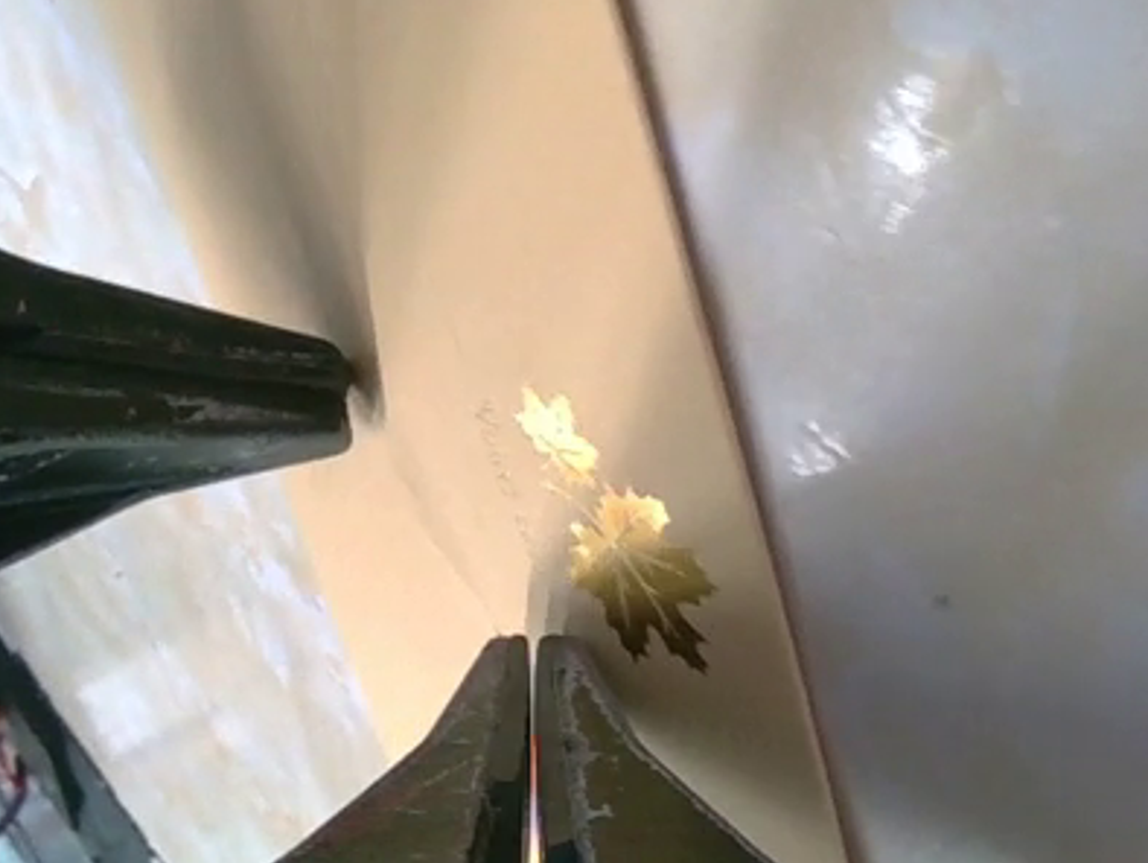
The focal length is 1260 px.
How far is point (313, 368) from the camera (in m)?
0.15
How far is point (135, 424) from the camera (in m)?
0.14
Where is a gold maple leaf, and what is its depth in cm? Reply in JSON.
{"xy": [645, 578], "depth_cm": 13.1}
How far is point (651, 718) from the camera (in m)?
0.14
